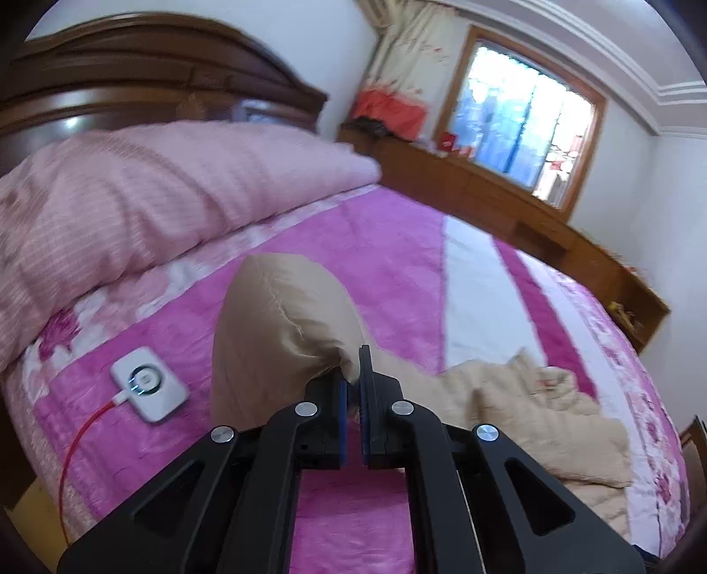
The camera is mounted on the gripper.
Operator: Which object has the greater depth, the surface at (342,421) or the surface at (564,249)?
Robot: Comparing how far the surface at (342,421) and the surface at (564,249) are from the camera, the farther is the surface at (564,249).
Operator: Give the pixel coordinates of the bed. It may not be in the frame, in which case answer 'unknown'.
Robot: (398,247)
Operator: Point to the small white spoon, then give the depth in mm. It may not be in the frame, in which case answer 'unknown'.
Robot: unknown
